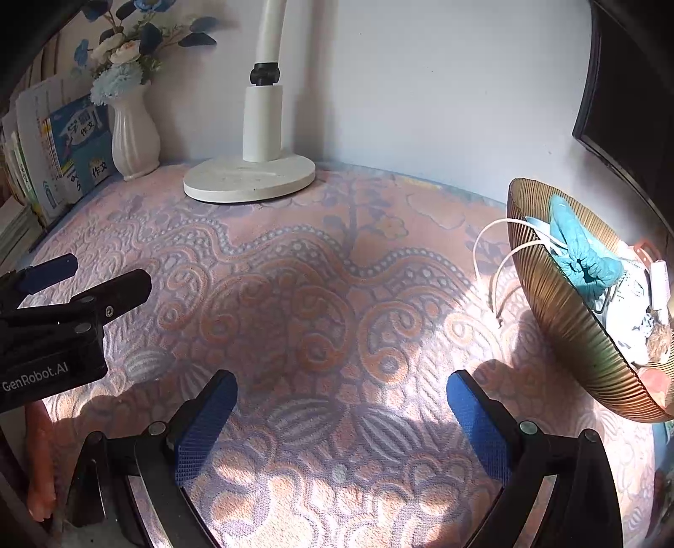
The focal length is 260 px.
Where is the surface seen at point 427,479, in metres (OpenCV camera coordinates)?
(0.042, 0.087, 0.099)

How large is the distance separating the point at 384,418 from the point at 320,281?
97 mm

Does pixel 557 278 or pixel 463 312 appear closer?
pixel 557 278

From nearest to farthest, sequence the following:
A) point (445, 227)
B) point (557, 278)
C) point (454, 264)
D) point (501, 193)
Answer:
point (557, 278) < point (454, 264) < point (445, 227) < point (501, 193)

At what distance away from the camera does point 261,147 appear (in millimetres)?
270

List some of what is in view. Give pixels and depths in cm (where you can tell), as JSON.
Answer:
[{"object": "patterned pink cloth", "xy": [320, 295], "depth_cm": 16.7}, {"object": "dark monitor", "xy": [632, 97]}, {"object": "crumpled teal cloth", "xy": [581, 253]}, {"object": "ribbed gold bowl", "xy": [556, 308], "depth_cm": 10.7}]

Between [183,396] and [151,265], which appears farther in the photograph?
[151,265]

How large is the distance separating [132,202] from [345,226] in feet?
0.875

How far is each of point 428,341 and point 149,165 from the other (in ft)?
1.612

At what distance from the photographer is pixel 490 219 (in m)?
0.262

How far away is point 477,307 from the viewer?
17.2cm

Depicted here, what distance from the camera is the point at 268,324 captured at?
0.149m

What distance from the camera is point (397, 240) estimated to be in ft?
0.693

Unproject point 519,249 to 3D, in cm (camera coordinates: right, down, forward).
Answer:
(11.4, -3.1, 13.5)

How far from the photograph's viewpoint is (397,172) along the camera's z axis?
1.130 feet

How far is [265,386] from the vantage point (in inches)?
4.91

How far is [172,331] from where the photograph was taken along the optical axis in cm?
13.8

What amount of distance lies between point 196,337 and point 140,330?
4.7cm
